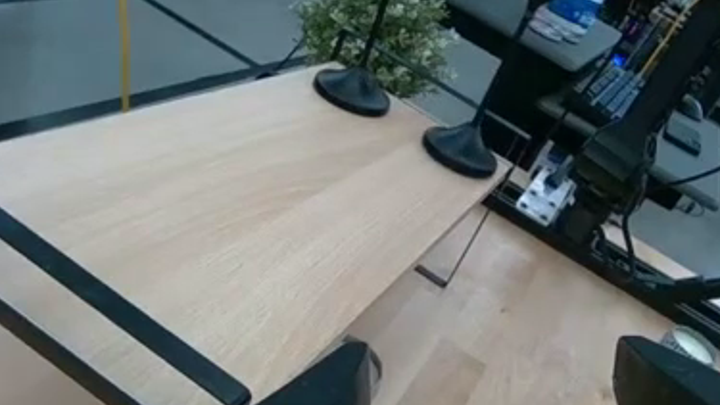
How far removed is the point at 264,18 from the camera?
3509 mm

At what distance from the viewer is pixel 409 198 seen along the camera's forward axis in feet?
1.442

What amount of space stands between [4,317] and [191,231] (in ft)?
0.313

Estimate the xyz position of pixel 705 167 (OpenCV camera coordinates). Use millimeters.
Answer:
(634, -65, 1082)

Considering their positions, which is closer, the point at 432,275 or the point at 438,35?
the point at 432,275

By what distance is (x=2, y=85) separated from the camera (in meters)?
2.192

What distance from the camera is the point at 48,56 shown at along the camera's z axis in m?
2.446

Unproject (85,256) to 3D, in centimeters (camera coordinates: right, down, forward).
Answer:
(-12.2, 2.5, 29.2)

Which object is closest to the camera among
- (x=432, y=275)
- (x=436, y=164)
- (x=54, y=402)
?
(x=54, y=402)

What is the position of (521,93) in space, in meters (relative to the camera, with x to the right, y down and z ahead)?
(0.283, -0.190, 1.077)

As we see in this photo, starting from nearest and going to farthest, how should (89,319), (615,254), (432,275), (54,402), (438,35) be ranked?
(89,319), (54,402), (432,275), (438,35), (615,254)

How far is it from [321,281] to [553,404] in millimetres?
308

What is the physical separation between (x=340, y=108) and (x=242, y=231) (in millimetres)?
201

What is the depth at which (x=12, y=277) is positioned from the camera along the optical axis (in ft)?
0.877

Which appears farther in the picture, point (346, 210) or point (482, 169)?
point (482, 169)

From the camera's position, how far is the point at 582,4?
45.59 inches

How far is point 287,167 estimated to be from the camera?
0.413 m

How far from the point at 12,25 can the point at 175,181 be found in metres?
2.563

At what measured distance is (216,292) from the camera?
0.299 m

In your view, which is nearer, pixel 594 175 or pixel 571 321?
pixel 571 321

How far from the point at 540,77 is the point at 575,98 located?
0.070 metres

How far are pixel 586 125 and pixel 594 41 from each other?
1.012ft

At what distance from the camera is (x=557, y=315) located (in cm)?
64.3
